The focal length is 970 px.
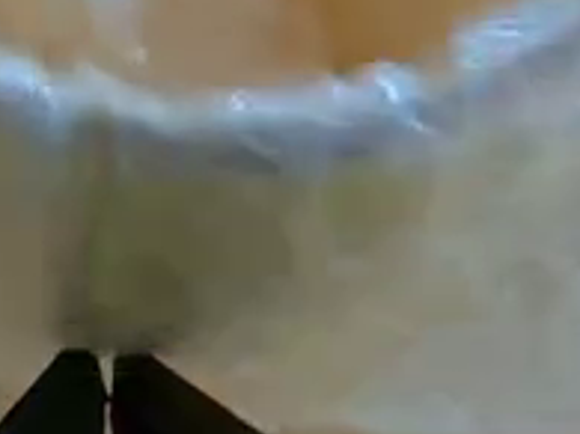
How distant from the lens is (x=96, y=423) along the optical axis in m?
0.083

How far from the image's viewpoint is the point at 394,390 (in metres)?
0.156

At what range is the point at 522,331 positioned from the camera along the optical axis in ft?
0.525

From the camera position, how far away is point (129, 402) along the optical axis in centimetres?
9.0

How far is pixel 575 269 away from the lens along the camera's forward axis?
0.160m
